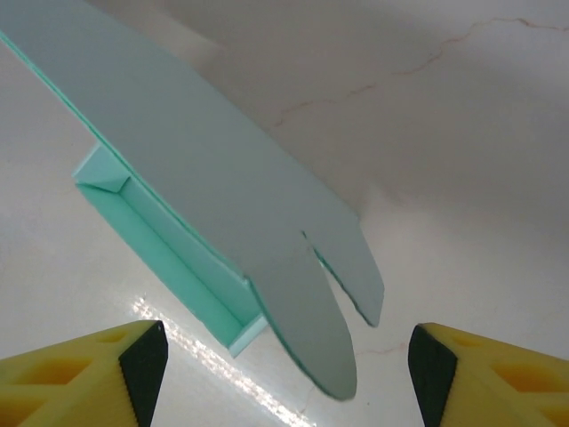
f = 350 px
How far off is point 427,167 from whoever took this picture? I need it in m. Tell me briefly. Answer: 0.217 m from the camera.
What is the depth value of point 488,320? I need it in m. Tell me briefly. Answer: It's roughly 0.203 m from the lens.
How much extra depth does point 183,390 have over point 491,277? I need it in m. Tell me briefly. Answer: Just about 0.034 m.
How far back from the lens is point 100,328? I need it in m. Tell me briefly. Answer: Roughly 0.256 m.
